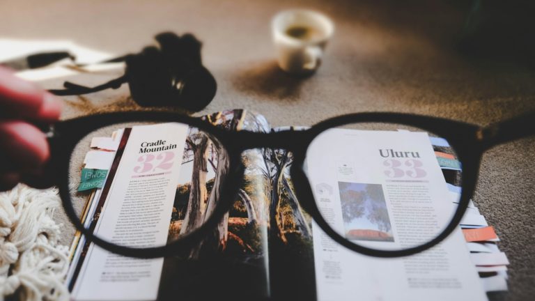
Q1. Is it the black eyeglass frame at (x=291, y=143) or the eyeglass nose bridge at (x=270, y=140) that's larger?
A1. the black eyeglass frame

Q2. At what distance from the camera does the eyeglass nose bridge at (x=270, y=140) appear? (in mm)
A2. 125 mm

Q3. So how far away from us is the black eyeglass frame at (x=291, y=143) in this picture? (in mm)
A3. 126 mm

